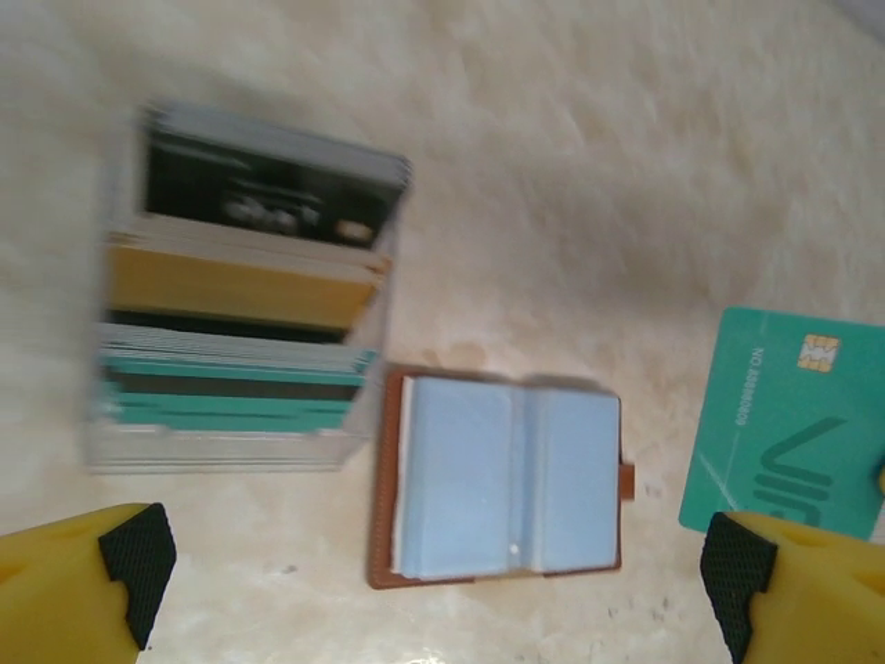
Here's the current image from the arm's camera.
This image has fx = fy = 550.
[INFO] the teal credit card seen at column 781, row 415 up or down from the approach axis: down
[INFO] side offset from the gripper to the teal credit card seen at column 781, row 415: right: 4.2 inches
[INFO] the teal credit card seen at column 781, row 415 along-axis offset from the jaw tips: 2.8 inches
